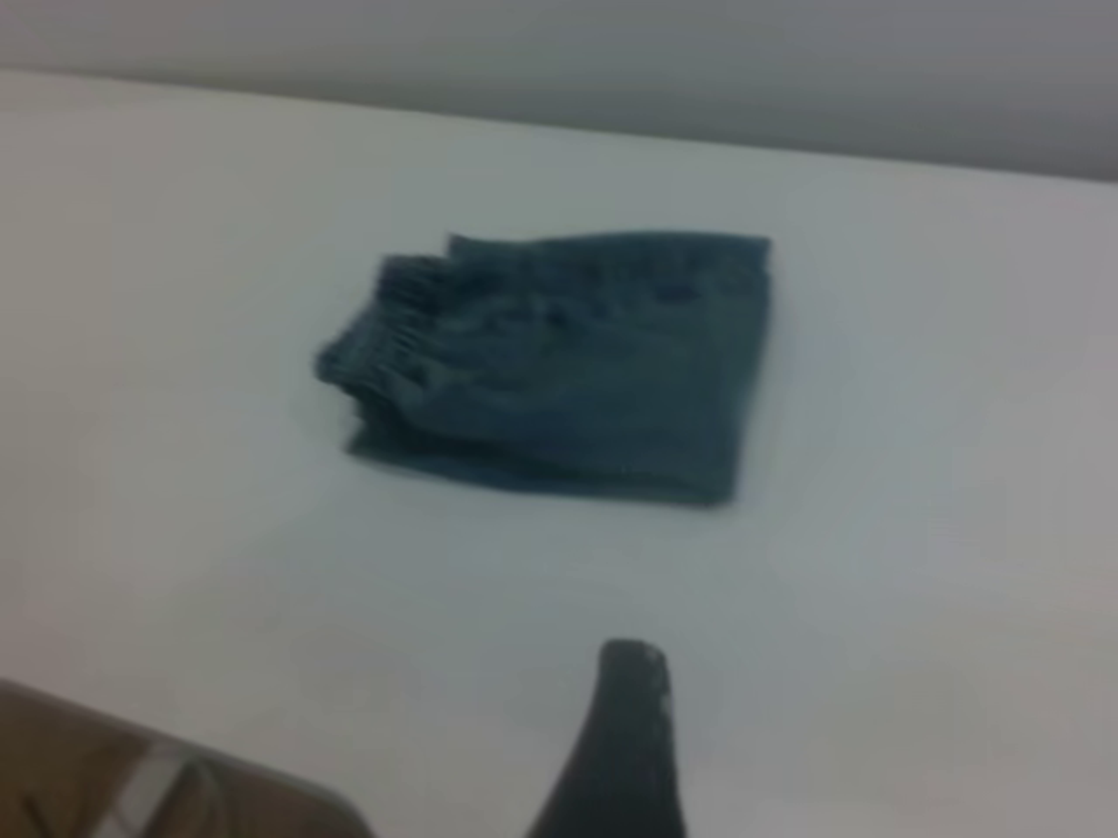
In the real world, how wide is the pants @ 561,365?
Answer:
~270 mm
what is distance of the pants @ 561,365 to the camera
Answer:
~672 mm
